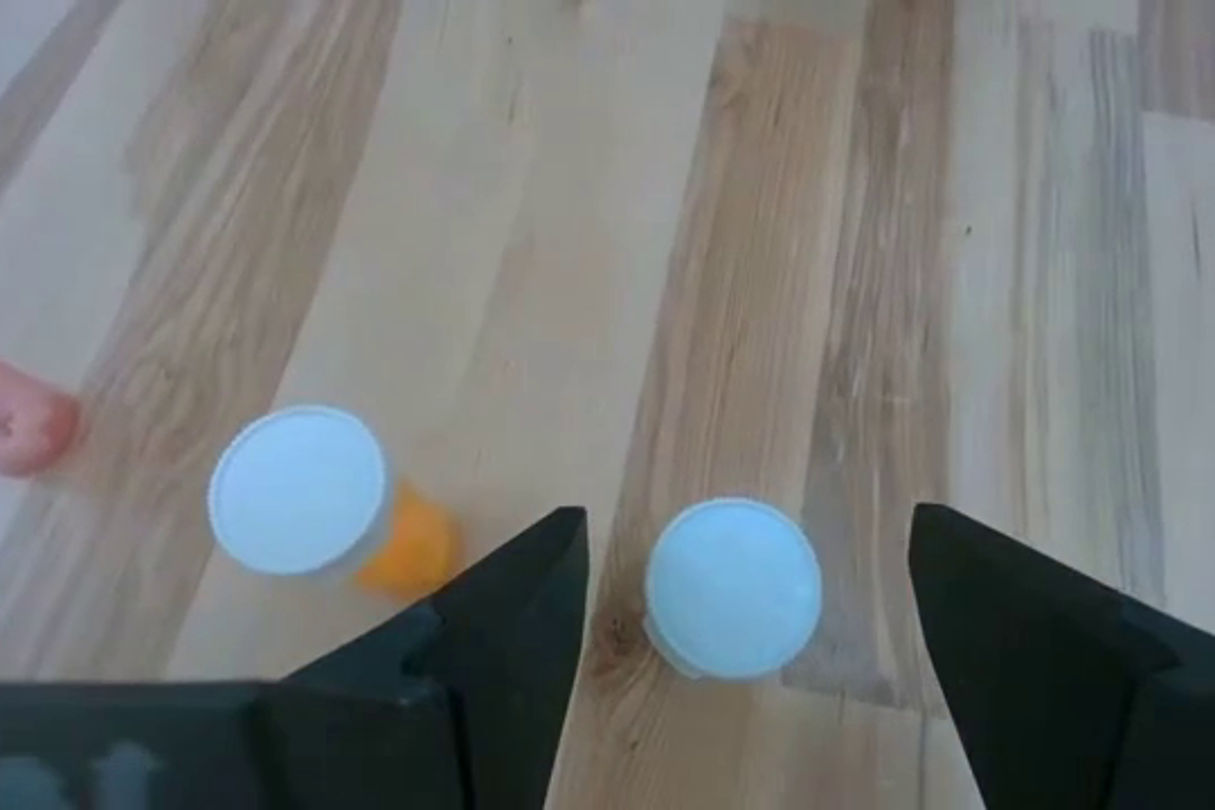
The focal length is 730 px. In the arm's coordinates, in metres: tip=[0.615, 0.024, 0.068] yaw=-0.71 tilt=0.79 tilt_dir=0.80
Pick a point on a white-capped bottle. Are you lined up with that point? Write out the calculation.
White-capped bottle: at (734, 588)
Where the gripper would land, going straight down: (724, 532)
Offset right in the picture ≈ 0.002 m
Offset up in the picture ≈ -0.008 m
Picture right, in the arm's axes = (cos(yaw), sin(yaw)) = (cos(-0.71), sin(-0.71)) = (0.758, -0.652)
Picture up, in the arm's axes = (-sin(yaw), cos(yaw)) = (0.652, 0.758)
Move = offset right * picture right + offset up * picture up = 0.002 * (0.758, -0.652) + (-0.008) * (0.652, 0.758) = (-0.004, -0.007) m
Target = tip + move = (0.615, 0.024) + (-0.004, -0.007) = (0.611, 0.017) m
Length of the move = sqrt((-0.004)^2 + (-0.007)^2) = 0.008 m
Lined up (within 0.02 m)? 0.008 < 0.02, so yes
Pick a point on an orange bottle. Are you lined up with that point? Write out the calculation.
Orange bottle: at (309, 500)
Where the gripper would land, going straight down: (724, 532)
Offset right in the picture ≈ -0.061 m
Offset up in the picture ≈ 0.004 m
Picture right, in the arm's axes = (cos(yaw), sin(yaw)) = (cos(-0.71), sin(-0.71)) = (0.758, -0.652)
Picture up, in the arm's axes = (-sin(yaw), cos(yaw)) = (0.652, 0.758)
Move = offset right * picture right + offset up * picture up = -0.061 * (0.758, -0.652) + 0.004 * (0.652, 0.758) = (-0.044, 0.043) m
Target = tip + move = (0.615, 0.024) + (-0.044, 0.043) = (0.571, 0.067) m
Length of the move = sqrt((-0.044)^2 + 0.043^2) = 0.062 m
Lined up (within 0.02 m)? 0.062 >= 0.02, so no
